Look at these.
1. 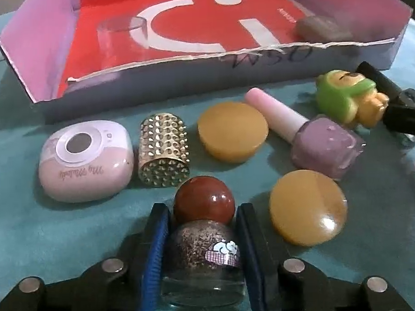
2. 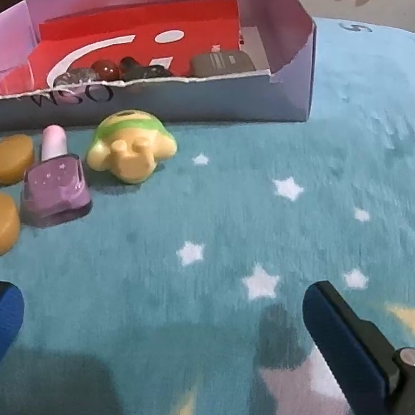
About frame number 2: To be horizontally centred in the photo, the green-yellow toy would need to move right.
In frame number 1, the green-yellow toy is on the right.
